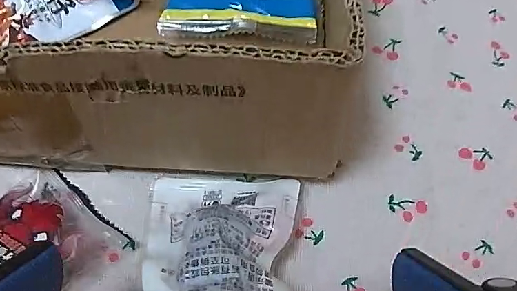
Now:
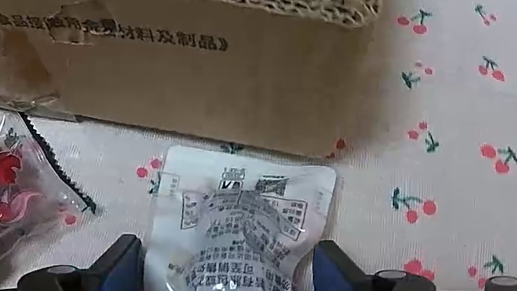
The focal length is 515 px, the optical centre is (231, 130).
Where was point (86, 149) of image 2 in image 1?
[118, 194]
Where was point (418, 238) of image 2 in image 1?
[415, 234]
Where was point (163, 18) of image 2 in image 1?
[189, 74]
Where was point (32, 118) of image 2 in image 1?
[64, 171]
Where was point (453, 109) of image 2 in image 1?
[430, 121]
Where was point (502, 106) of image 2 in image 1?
[472, 113]
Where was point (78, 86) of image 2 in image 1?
[111, 139]
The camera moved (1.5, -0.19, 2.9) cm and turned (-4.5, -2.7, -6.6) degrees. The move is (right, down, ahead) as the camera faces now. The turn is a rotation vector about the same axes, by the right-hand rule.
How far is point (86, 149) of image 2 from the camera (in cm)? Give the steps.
In image 1: (118, 194)
Lens distortion: small
With the camera's turn undone = (118, 194) rotated by (4.5, 2.7, 6.6) degrees = (140, 141)
Shift in x = 140 - 86 = 54 px
Pixels from centre = 140 - 231 = -91 px
Depth = (focal length * move right - pixels from centre * move ahead) / shift = (515 * 1.5 - (-91) * 2.9) / 54 = (772.5 - (-263.9)) / 54 = 1036.4 / 54 = 19.2 cm
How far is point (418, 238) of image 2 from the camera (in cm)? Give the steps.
In image 1: (415, 234)
Lens distortion: too large to triangulate
Depth by eye: about 17.2 cm
